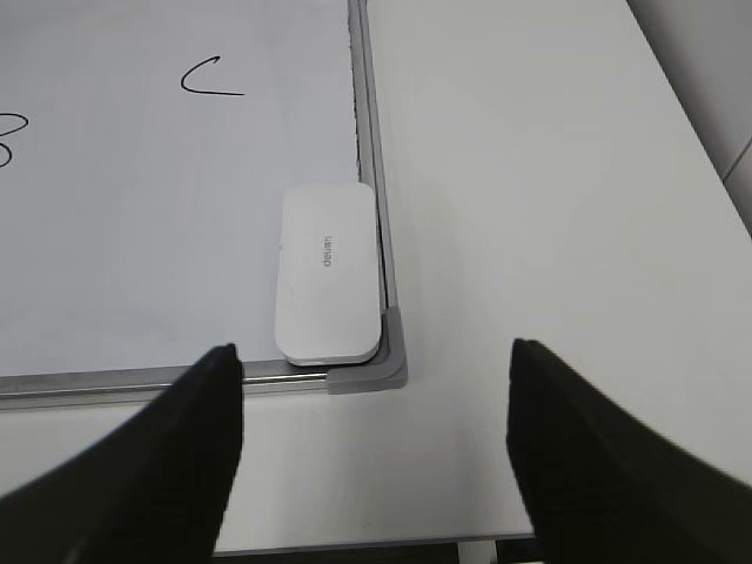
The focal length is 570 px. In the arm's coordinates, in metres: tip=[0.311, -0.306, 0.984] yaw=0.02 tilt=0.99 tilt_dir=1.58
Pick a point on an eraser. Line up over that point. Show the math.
Eraser: at (327, 274)
Spot straight below the gripper: (364, 526)
Gap right in the image ≈ -0.021 m
Gap up in the image ≈ 0.139 m
Image right, in the arm's axes = (cos(yaw), sin(yaw)) = (cos(0.02), sin(0.02)) = (1.000, 0.020)
Image up, in the arm's axes = (-sin(yaw), cos(yaw)) = (-0.020, 1.000)
Move = gap right × image right + gap up × image up = -0.021 × (1.000, 0.020) + 0.139 × (-0.020, 1.000) = (-0.024, 0.139) m
New position = tip + move = (0.311, -0.306) + (-0.024, 0.139) = (0.287, -0.167) m
Length of the move = √((-0.024)² + 0.139²) = 0.141 m
Lined up before moving (within 0.02 m)? 0.141 ≥ 0.02, so no
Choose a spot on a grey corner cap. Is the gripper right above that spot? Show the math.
Grey corner cap: at (394, 358)
Spot straight below the gripper: (364, 526)
Gap right in the image ≈ 0.018 m
Gap up in the image ≈ 0.084 m
Image right, in the arm's axes = (cos(yaw), sin(yaw)) = (cos(0.02), sin(0.02)) = (1.000, 0.020)
Image up, in the arm's axes = (-sin(yaw), cos(yaw)) = (-0.020, 1.000)
Move = gap right × image right + gap up × image up = 0.018 × (1.000, 0.020) + 0.084 × (-0.020, 1.000) = (0.016, 0.084) m
New position = tip + move = (0.311, -0.306) + (0.016, 0.084) = (0.327, -0.222) m
Length of the move = √(0.016² + 0.084²) = 0.086 m
Lined up (within 0.02 m)? 0.086 ≥ 0.02, so no
